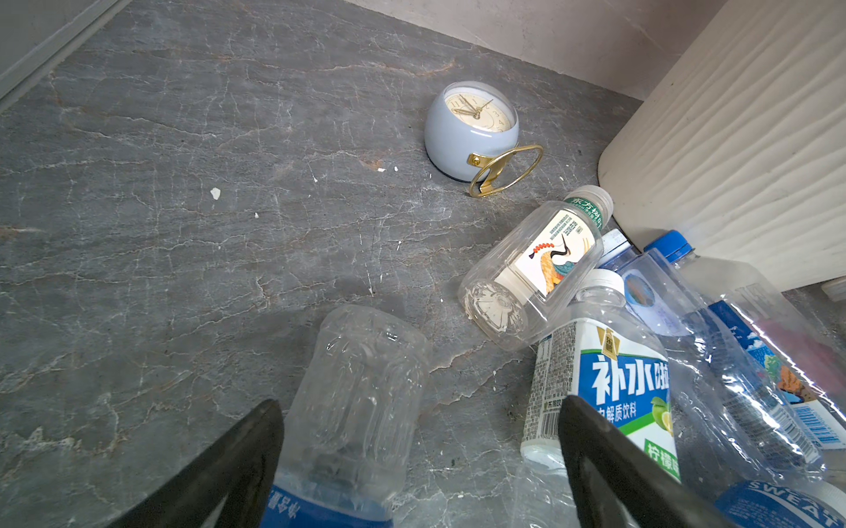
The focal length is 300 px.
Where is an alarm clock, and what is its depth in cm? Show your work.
Location: (471, 134)
Edges: (445, 172), (512, 105)
Apparent span = √((512 - 445)² + (172 - 105)²) = 95 px
Real span ≈ 8.1 cm
Depth = focal length × real span / apparent span = 300 × 8.1 / 95 = 25.6 cm
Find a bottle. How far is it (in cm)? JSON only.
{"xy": [518, 287], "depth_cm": 17.6}
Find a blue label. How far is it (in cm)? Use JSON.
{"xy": [289, 510], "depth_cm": 10.4}
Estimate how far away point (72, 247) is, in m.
0.179
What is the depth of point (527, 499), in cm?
17.7
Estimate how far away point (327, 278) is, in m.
0.210
